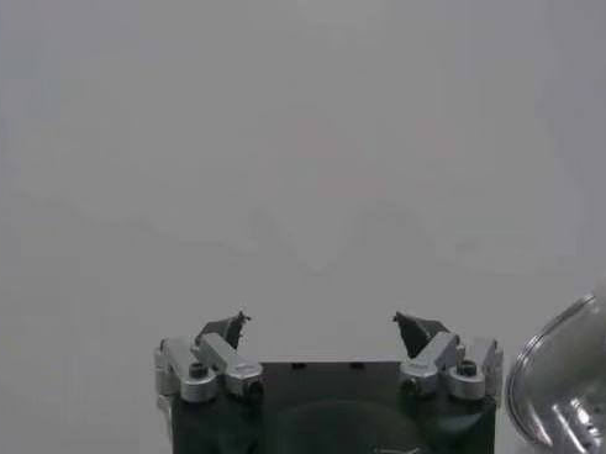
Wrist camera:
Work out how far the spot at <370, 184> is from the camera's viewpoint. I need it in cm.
The spot at <370, 184> appears at a camera distance of 60.4 centimeters.
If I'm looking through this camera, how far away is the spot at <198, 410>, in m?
Looking through the camera, the spot at <198, 410> is about 0.144 meters away.
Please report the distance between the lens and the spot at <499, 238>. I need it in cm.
In camera coordinates, the spot at <499, 238> has a depth of 59.5 centimeters.
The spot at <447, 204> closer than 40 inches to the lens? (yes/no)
Yes.
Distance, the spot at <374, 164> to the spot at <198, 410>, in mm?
The segment joining the spot at <374, 164> and the spot at <198, 410> has a length of 508 millimeters.
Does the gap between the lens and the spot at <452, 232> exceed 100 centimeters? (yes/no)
No.
